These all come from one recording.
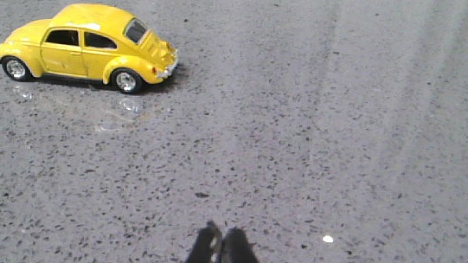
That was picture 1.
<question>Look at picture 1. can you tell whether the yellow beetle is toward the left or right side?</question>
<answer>left</answer>
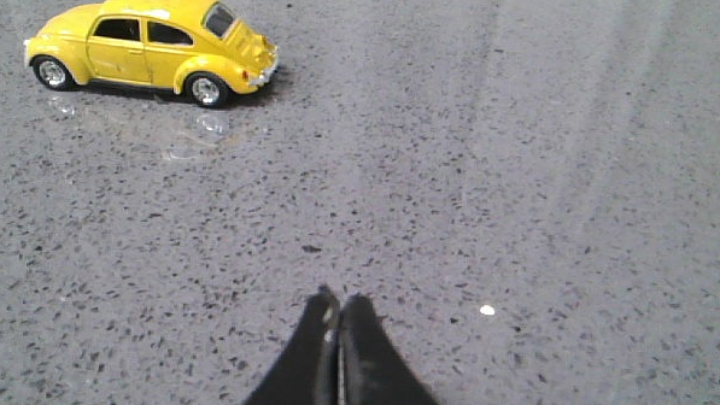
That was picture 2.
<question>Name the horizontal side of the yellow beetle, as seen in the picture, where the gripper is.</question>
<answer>right</answer>
